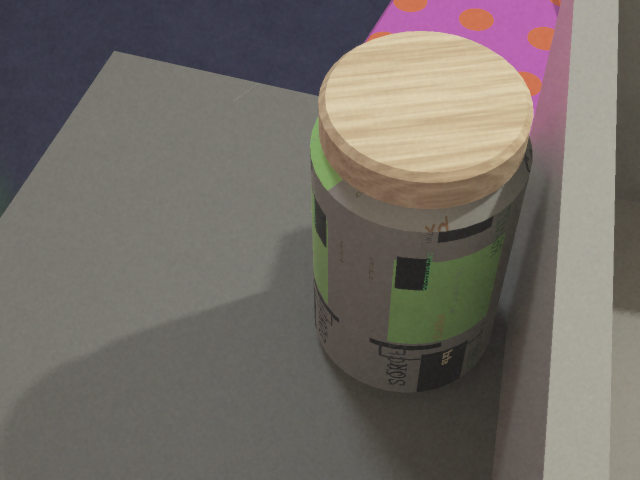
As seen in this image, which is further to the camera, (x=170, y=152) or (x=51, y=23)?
(x=51, y=23)

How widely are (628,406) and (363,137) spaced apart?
152 millimetres

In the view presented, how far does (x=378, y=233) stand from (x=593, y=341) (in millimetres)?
75

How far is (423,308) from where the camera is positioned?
302mm

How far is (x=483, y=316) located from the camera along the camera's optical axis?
32.3 cm

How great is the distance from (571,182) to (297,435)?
0.467 feet

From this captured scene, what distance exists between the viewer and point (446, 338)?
319 mm

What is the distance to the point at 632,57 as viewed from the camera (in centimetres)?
34.4

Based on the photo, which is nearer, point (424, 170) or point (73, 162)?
point (424, 170)

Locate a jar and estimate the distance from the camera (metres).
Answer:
(415, 205), 0.267 metres

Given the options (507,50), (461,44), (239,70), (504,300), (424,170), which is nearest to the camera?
(424,170)

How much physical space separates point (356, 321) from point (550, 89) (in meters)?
0.11

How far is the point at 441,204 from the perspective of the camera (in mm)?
266

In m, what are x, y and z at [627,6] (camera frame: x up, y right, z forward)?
(0.079, 0.105, 0.328)

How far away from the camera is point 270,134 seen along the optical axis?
431 mm

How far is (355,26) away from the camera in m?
1.74

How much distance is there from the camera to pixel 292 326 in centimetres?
36.9

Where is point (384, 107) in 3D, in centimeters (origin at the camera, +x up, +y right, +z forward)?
(3.8, 1.8, 27.4)
